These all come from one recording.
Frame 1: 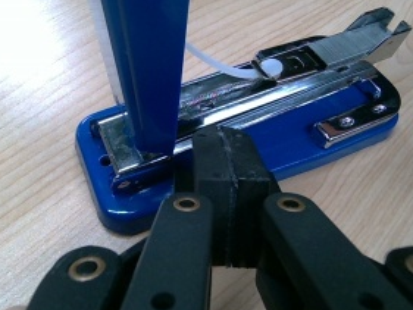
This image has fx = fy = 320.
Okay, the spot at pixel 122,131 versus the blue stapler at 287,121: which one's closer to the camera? The spot at pixel 122,131.
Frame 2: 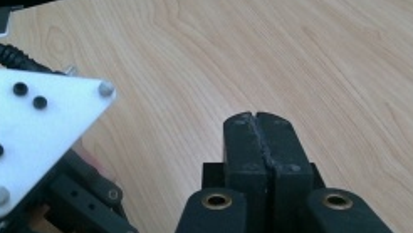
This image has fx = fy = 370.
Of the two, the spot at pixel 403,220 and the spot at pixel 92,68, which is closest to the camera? The spot at pixel 403,220.
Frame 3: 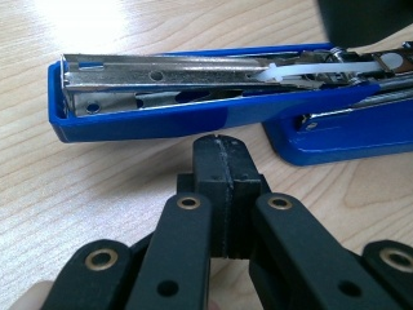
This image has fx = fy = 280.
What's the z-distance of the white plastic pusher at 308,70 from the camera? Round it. 10 cm.
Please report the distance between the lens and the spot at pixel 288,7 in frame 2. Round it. 39 cm.
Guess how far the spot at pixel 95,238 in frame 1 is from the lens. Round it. 11 cm.
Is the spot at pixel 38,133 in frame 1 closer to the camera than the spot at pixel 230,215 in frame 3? No.
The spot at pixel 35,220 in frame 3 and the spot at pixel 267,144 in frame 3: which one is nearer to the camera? The spot at pixel 35,220 in frame 3.
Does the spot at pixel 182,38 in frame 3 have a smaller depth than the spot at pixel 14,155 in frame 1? No.
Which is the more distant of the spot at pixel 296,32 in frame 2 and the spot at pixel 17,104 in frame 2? The spot at pixel 296,32 in frame 2.
